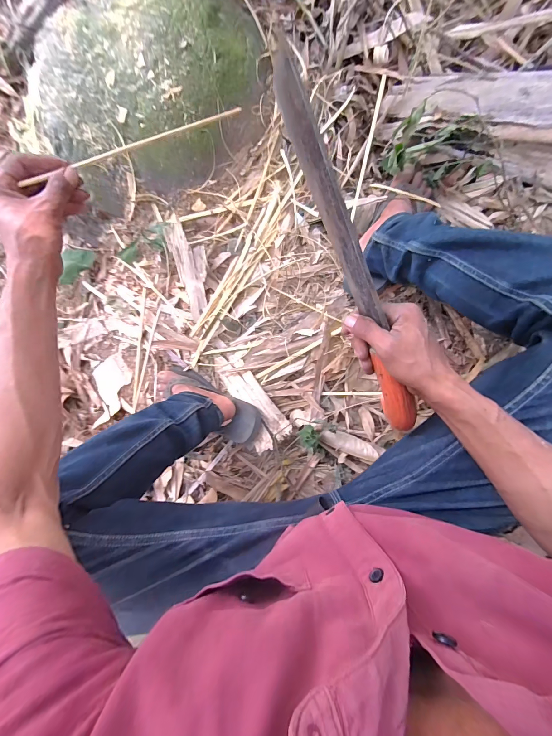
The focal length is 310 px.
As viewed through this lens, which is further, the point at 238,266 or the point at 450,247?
the point at 238,266

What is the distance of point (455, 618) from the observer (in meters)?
0.189

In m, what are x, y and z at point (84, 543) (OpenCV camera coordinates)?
(-0.186, 0.171, 0.304)

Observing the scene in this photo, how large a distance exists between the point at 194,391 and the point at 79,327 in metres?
0.394

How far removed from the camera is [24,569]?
0.203 meters

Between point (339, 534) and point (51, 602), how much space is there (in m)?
0.213

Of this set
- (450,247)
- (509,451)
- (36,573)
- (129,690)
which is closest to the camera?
(129,690)

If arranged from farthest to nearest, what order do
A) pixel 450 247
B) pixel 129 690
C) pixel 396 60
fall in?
1. pixel 396 60
2. pixel 450 247
3. pixel 129 690

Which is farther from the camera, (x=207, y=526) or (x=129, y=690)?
(x=207, y=526)

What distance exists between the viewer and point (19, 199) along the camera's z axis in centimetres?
30.6

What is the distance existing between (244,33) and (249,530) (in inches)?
32.95

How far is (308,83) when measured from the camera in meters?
0.599

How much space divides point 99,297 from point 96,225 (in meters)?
0.155

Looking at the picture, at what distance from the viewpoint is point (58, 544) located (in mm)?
235

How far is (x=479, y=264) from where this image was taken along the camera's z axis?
379 millimetres

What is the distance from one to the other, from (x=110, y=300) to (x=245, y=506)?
0.552 metres

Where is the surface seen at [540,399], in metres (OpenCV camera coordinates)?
(0.251, 0.030, 0.295)

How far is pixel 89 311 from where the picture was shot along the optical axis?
29.56 inches

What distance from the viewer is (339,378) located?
0.608 metres

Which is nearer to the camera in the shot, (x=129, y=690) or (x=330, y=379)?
(x=129, y=690)

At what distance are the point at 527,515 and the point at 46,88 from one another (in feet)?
3.145

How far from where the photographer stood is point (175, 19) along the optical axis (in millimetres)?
531

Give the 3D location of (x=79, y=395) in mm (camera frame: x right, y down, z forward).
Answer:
(-526, 74, 831)
